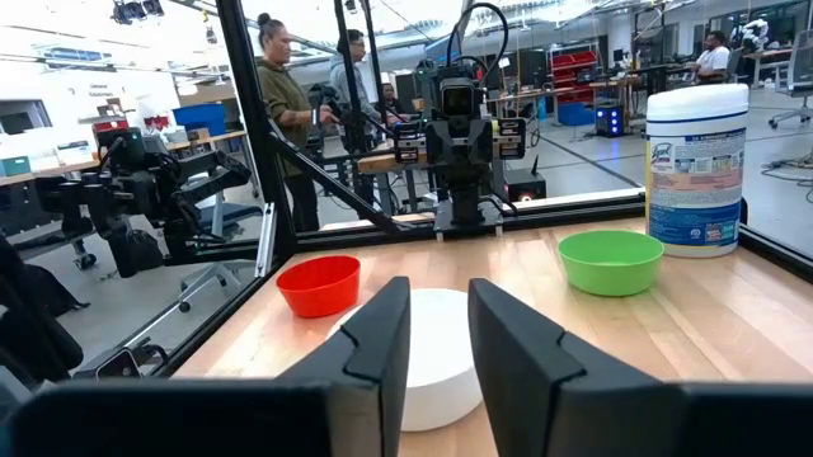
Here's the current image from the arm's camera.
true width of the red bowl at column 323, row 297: 0.101 metres
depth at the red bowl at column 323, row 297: 0.536 metres
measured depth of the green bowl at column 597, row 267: 0.473 metres
